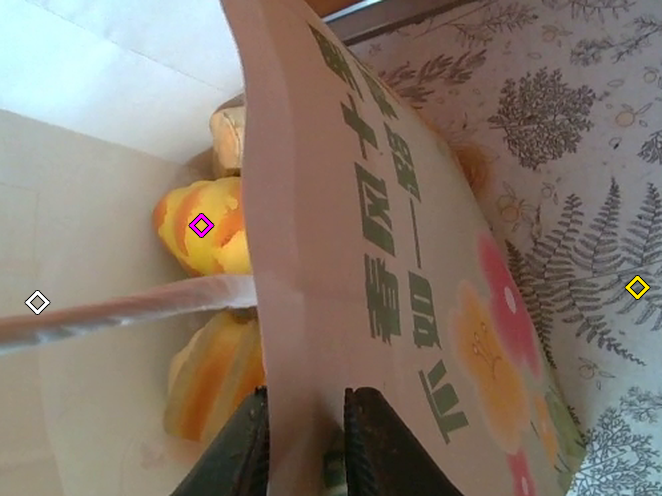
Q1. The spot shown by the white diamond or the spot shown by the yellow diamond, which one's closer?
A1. The closer one is the spot shown by the white diamond.

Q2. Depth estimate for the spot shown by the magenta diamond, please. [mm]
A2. 216 millimetres from the camera.

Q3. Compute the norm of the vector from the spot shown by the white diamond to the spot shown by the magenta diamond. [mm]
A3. About 71 millimetres apart.

